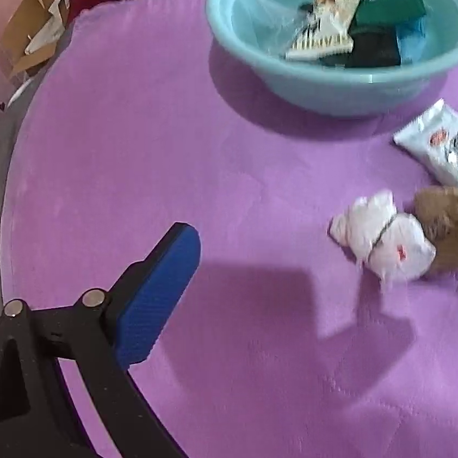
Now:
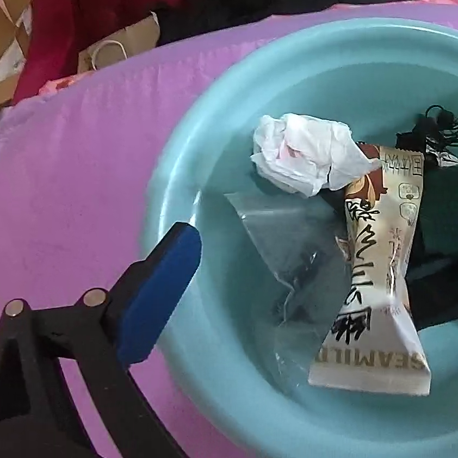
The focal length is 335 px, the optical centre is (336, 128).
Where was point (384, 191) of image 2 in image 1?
[335, 2]
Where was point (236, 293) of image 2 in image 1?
[250, 40]
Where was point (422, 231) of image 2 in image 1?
[356, 17]
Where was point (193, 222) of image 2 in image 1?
[233, 0]
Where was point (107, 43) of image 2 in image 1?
hidden
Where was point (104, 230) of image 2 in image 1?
[162, 55]
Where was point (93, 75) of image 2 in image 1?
out of view
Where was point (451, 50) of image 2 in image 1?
out of view
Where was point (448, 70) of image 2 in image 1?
out of view
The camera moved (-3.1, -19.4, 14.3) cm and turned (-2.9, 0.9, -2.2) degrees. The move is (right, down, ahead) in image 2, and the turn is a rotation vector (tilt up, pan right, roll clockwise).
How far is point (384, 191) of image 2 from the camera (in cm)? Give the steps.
Match in image 1: (335, 2)
Lens distortion: too large to triangulate
Estimated depth ≈ 20.0 cm
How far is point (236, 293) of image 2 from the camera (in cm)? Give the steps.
Match in image 1: (250, 40)
Lens distortion: too large to triangulate
Estimated depth ≈ 16.0 cm
